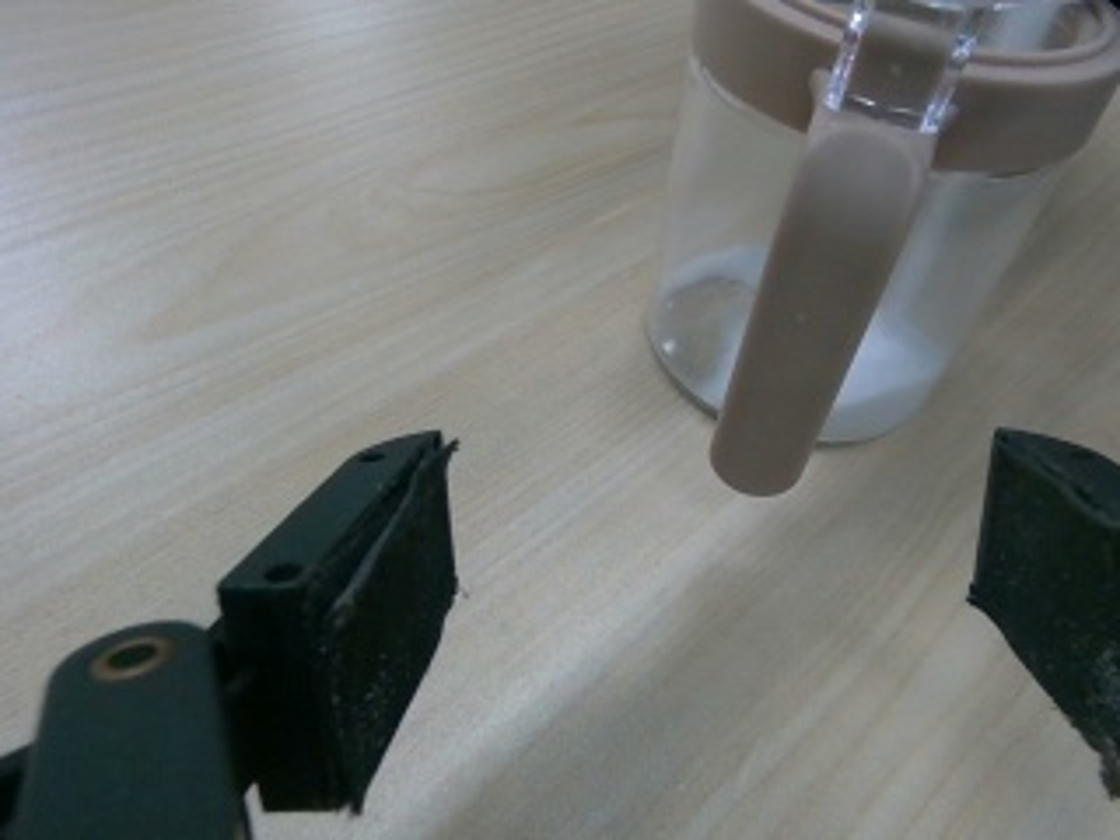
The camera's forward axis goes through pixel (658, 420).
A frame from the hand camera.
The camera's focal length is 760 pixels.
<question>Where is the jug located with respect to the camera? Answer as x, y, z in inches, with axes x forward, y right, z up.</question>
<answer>[4.2, 1.3, 1.7]</answer>
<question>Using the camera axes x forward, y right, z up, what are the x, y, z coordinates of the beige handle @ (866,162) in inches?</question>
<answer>[4.1, 1.1, 1.4]</answer>
